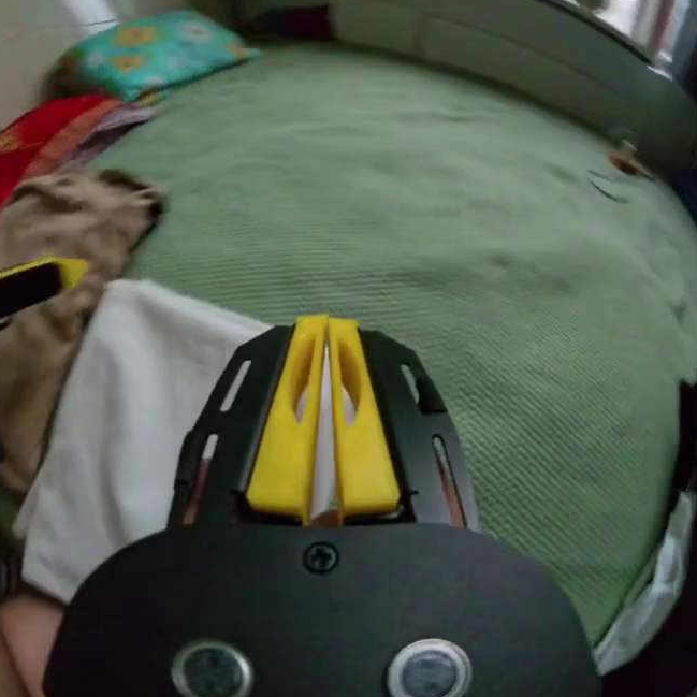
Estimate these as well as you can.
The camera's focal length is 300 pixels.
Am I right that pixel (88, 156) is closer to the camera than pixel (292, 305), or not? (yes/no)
No.

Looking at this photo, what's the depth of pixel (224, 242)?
About 30.6 centimetres.

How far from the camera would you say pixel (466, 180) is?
About 41.1 centimetres.

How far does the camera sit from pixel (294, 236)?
About 31.7 centimetres.

